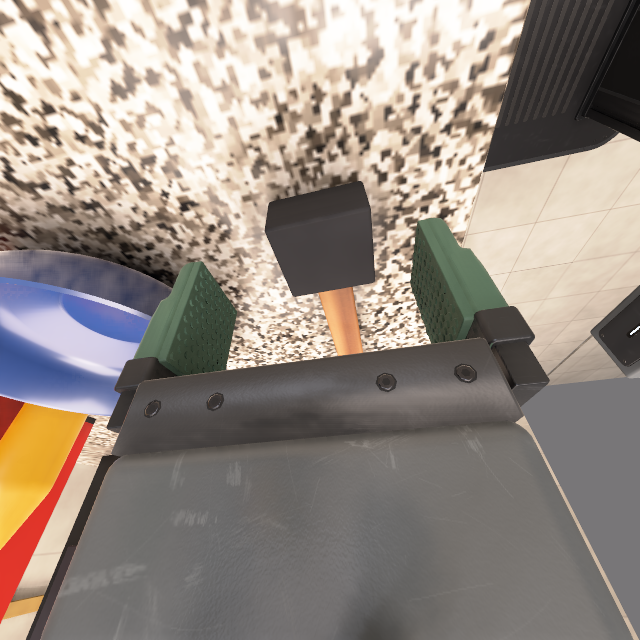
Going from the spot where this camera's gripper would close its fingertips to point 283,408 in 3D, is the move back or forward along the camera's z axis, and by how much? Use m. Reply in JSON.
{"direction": "back", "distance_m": 0.066}

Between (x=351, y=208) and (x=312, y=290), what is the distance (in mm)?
55

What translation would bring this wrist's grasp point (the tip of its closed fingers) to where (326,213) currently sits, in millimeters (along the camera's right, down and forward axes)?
(6, -27, -5)

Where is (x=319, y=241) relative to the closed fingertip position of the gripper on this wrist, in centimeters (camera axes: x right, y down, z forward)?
(0.3, -1.7, 0.4)

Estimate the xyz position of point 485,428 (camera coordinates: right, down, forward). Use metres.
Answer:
(0.033, 0.022, 0.053)

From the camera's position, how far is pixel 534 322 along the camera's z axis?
1819 mm

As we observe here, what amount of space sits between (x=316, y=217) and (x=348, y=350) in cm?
14.2

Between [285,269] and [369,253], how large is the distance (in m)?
0.05

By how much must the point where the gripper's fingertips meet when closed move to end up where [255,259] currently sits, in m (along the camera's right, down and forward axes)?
(-0.039, -0.017, 0.046)

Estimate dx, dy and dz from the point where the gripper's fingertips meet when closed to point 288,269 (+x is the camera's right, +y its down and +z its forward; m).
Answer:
(-0.014, -0.005, 0.018)

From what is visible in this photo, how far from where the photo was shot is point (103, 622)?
45 millimetres

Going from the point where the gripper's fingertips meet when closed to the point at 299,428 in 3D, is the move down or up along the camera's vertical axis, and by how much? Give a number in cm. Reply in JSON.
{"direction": "down", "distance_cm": 4.7}

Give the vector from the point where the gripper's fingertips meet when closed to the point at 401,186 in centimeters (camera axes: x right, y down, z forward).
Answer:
(4.7, -4.8, 1.2)

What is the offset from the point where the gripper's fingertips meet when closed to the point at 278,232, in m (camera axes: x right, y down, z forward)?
(-0.017, -0.020, -0.001)

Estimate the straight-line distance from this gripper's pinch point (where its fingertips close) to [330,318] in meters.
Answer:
0.08

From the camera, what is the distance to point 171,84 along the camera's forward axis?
0.10 m

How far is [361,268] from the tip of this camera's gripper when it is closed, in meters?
0.03

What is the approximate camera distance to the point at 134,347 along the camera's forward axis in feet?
0.77

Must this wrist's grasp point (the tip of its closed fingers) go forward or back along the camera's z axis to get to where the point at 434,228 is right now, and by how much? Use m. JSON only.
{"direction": "back", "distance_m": 0.027}

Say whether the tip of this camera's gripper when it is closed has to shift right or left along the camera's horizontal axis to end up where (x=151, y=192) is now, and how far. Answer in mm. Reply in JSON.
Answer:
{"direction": "left", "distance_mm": 85}
